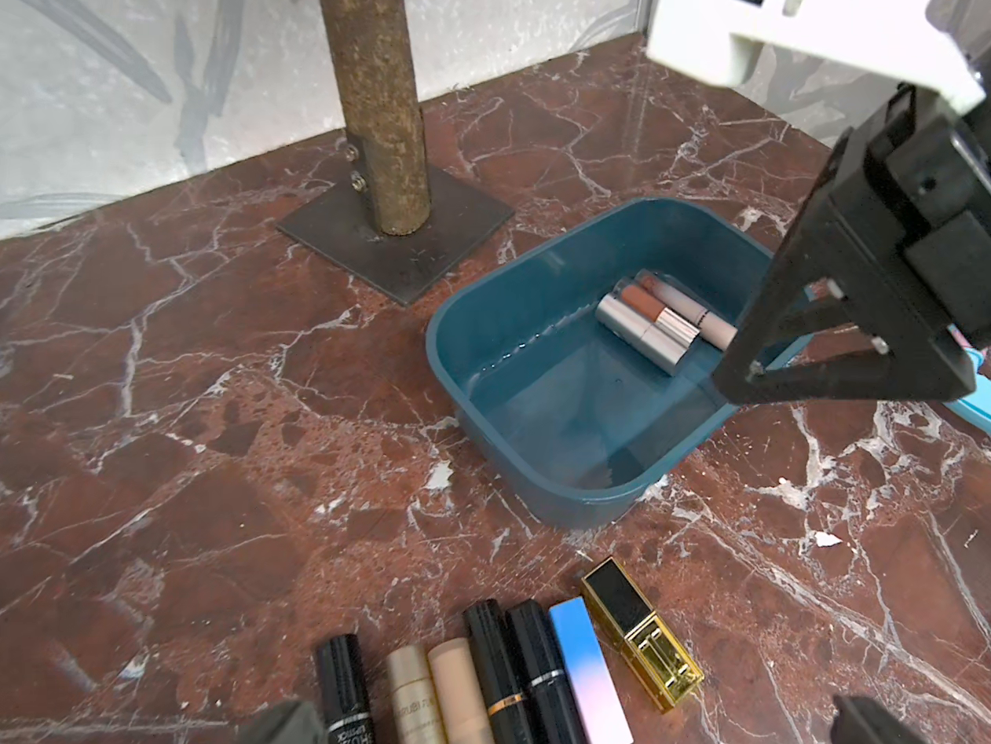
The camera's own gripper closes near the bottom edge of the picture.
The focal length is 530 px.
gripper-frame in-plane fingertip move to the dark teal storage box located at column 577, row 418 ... 0.004 metres right, 0.073 metres down
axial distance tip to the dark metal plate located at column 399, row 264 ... 0.375 metres
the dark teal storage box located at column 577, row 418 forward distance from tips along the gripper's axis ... 0.266 metres
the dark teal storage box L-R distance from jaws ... 0.004 metres right
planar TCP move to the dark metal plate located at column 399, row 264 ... 0.139 metres left, 0.004 metres up
